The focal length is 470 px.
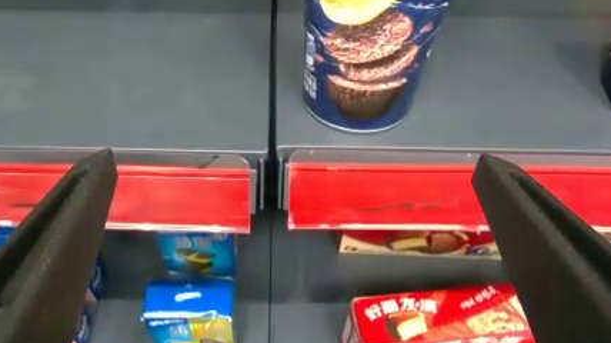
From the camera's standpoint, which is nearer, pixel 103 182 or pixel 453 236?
pixel 103 182

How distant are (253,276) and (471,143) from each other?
1.460ft

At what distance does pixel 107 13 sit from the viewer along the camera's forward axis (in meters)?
0.349

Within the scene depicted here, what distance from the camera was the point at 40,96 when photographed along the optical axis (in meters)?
0.288

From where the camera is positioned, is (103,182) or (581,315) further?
(103,182)

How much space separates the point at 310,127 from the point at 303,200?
0.153 feet

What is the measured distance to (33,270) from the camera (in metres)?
0.080

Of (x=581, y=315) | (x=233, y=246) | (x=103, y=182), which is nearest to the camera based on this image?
(x=581, y=315)

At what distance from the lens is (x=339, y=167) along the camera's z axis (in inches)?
10.63

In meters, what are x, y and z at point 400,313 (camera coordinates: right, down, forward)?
(0.104, 0.158, 0.529)

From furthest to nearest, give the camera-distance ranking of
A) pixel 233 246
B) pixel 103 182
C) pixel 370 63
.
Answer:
1. pixel 233 246
2. pixel 370 63
3. pixel 103 182

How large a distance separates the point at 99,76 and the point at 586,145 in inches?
11.91

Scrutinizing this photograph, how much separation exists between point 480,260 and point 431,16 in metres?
0.538

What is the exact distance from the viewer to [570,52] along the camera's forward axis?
34.0 cm

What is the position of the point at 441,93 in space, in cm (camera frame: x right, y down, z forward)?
(8.7, -5.0, 31.1)

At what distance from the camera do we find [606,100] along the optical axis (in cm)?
30.8

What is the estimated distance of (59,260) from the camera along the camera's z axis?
0.086m

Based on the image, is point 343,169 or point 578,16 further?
point 578,16

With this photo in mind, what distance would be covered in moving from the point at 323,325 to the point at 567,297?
22.22 inches

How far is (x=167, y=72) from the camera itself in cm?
31.2

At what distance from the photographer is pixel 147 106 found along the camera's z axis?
0.953 ft

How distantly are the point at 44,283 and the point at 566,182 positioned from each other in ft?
0.901

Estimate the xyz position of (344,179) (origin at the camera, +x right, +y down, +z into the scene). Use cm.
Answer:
(2.2, 0.5, 27.2)
